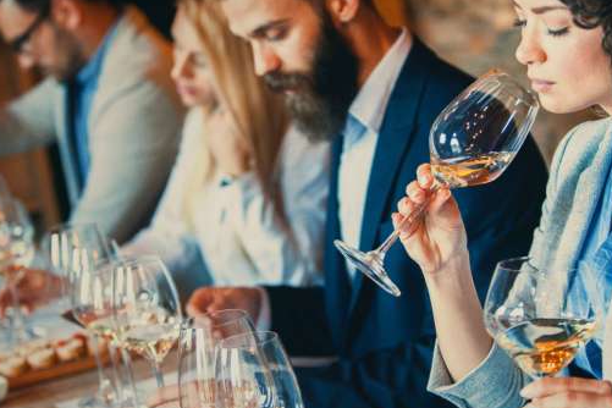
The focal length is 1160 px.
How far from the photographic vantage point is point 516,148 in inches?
62.4

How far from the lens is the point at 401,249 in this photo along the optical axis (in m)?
2.10

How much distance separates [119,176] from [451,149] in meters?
2.07

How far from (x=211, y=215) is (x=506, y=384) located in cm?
133

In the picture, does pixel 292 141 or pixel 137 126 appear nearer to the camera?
pixel 292 141

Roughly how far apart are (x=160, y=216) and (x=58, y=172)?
2239 mm

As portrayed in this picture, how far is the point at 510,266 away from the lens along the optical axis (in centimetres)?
131

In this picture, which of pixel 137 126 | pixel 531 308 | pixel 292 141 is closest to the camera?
pixel 531 308

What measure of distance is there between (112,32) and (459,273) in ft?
7.57

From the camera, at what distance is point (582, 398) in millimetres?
1160

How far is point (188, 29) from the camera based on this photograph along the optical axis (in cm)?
289

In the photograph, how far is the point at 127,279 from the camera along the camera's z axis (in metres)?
1.70

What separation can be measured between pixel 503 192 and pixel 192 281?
1145 mm

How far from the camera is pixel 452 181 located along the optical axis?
163cm

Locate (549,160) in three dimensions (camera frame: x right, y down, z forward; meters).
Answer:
(1.00, -0.18, 4.77)

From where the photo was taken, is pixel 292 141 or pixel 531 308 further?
pixel 292 141

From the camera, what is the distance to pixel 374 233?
7.02ft

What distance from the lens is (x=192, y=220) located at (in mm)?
3054

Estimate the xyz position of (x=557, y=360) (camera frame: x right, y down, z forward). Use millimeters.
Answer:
(280, 175, 1292)

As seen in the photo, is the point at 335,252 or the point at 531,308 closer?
the point at 531,308

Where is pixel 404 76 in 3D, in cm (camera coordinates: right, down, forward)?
(19, -24, 221)

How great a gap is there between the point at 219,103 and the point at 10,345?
856mm

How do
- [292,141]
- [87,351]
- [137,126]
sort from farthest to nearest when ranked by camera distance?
[137,126], [292,141], [87,351]
